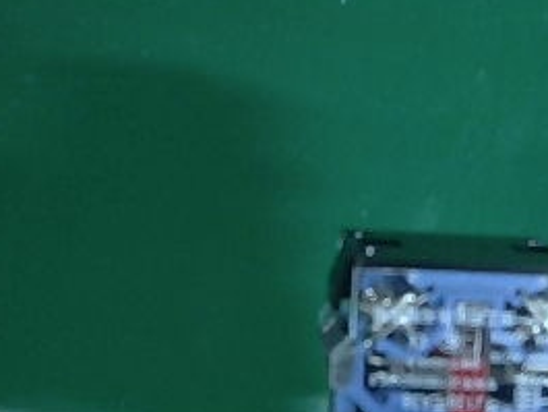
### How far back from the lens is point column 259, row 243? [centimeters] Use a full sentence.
Along the camera's viewing axis, point column 259, row 243 is 20.6 cm out.

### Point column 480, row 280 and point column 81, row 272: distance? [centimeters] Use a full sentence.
The real-world distance between point column 480, row 280 and point column 81, row 272 is approximately 9.7 cm.

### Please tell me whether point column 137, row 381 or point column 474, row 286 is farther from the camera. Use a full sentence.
Of point column 137, row 381 and point column 474, row 286, the one sitting further away is point column 137, row 381.

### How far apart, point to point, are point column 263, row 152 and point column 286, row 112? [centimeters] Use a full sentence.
Measured in 3D, the distance from point column 263, row 152 to point column 286, row 112 is 1.0 cm.

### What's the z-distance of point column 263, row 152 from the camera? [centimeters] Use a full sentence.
The distance between the camera and point column 263, row 152 comes out to 20.6 cm.

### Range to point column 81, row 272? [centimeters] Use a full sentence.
The distance between the camera and point column 81, row 272 comes out to 20.1 cm.

